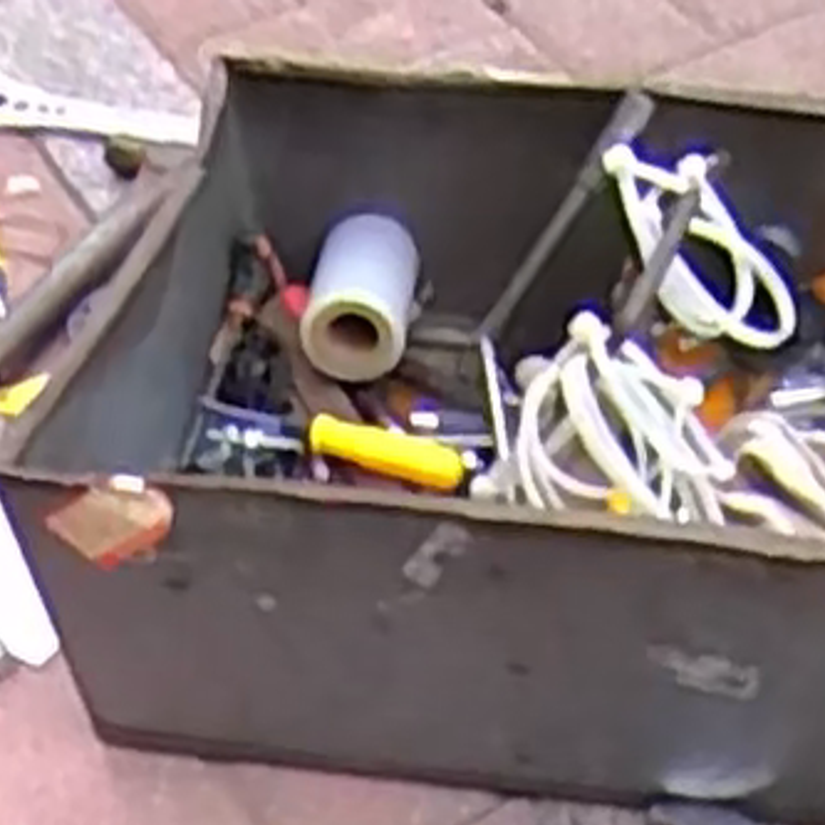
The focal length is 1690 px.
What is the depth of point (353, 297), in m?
0.799
